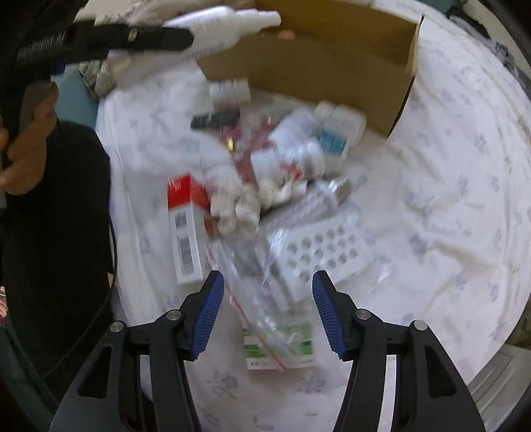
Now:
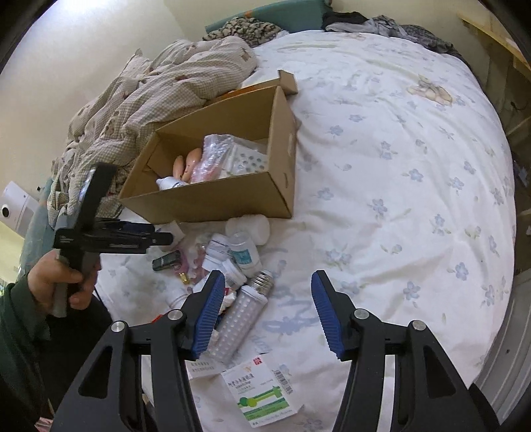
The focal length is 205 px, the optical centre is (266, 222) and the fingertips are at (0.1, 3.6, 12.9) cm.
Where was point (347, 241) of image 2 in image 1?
[434, 195]
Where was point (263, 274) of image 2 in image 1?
[345, 178]
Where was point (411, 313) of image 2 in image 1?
[452, 301]
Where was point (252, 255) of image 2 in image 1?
[344, 149]
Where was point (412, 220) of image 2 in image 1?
[483, 217]
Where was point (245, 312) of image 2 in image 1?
[310, 213]
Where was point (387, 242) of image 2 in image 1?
[461, 221]
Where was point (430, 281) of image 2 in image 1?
[475, 283]
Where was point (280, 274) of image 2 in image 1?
[357, 189]
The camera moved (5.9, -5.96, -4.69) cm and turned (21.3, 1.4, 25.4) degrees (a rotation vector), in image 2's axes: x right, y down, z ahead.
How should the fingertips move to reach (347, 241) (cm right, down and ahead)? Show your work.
In image 1: (434, 195)
Lens distortion: too large to triangulate
Estimated depth ≈ 22.2 cm
Right of the camera ≈ 9.3 cm
Down from the camera ≈ 2.2 cm
Offset = (right, down, depth) - fingertips = (9.3, 2.2, 22.2) - (0.1, 3.6, 12.9) = (9.2, -1.4, 9.3) cm
Would the fingertips close on that exact spot? no
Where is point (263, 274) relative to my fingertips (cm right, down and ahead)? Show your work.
In image 1: (345, 178)
Lens distortion: small
Corrected for the turn = (345, 178) rotated by (-21.3, -1.4, -25.4) degrees = (328, 225)
Shift in x = 328 - 263 = 65 px
Pixels from centre = 328 - 266 = 62 px
Depth = (focal length · move right - pixels from centre · move ahead) / shift = (205 · 5.9 - 62 · (-4.69)) / 65 = (1209.5 - (-290.78)) / 65 = 1500.28 / 65 = 23.1 cm
Right of the camera ≈ -0.4 cm
Down from the camera ≈ 6.0 cm
Offset = (right, down, depth) - fingertips = (-0.4, 6.0, 23.1) - (0.1, 3.6, 12.9) = (-0.5, 2.4, 10.2) cm
Would the fingertips close on that exact spot? no
